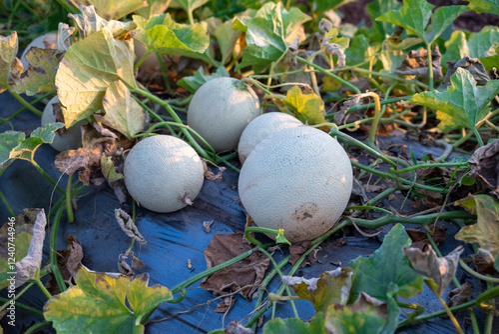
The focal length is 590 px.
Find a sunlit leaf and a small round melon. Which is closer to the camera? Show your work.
Sunlit leaf: at (95, 69), depth: about 84.1 cm
Small round melon: at (296, 182), depth: about 73.0 cm
Compare the depths: 73.0 < 84.1
Answer: small round melon
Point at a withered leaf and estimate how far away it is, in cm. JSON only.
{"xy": [236, 271], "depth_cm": 75.3}
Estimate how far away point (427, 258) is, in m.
0.60
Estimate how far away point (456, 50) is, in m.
1.01
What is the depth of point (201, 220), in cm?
84.6
